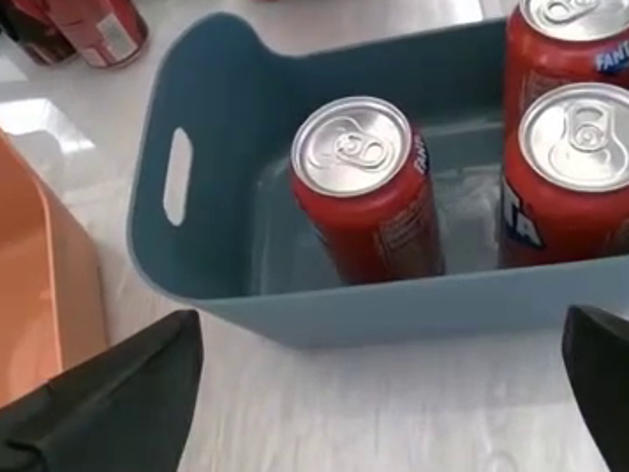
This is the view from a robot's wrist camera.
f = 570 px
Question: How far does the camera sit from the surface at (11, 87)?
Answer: About 56.4 cm

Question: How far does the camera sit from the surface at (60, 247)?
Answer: About 35.2 cm

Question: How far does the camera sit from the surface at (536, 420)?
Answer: About 30.0 cm

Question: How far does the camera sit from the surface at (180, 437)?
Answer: About 9.5 cm

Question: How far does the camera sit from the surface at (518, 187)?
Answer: About 23.8 cm

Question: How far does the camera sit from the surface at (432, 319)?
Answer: About 28.0 cm

